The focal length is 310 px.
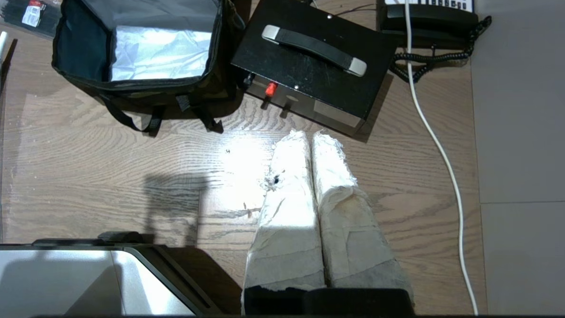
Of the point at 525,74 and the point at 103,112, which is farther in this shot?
the point at 103,112

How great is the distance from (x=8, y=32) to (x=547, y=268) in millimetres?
1228

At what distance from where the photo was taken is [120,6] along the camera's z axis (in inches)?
25.79

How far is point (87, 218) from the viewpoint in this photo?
2.207 feet

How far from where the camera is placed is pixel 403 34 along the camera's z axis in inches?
26.49

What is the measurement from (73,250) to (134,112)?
0.378 metres

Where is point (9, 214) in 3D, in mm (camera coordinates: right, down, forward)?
(-619, 126, 679)

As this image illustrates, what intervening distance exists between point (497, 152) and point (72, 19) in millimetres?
883

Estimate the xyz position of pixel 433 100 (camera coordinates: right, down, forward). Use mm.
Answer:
(344, -134, 694)

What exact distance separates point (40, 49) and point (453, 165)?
3.319 feet

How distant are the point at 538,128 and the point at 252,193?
21.29 inches

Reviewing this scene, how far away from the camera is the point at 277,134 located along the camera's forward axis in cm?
69.6

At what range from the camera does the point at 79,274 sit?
1.350ft

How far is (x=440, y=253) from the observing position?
2.123 ft

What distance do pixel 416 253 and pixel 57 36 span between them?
0.824 m

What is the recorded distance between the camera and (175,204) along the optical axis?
26.60 inches

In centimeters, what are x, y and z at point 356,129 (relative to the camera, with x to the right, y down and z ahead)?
(14.6, -5.9, 60.4)

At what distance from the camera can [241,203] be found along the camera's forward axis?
67.5cm

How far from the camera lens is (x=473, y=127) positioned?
0.679m

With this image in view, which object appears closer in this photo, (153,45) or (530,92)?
(530,92)
